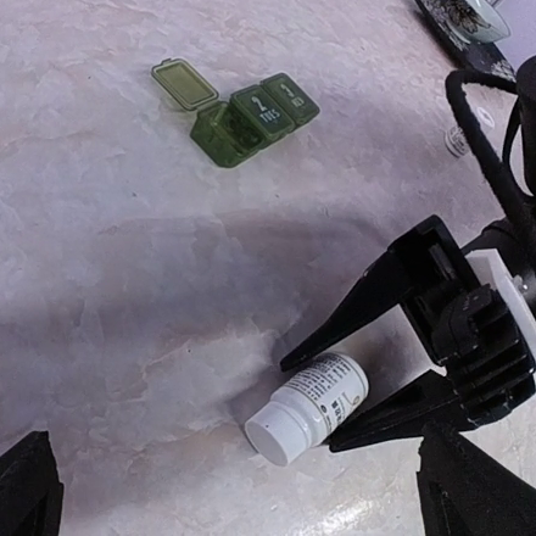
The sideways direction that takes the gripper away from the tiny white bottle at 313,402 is left.
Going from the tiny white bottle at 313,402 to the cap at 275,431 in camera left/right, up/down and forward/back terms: 1.8 centimeters to the left, 1.0 centimeters down and 0.9 centimeters back.
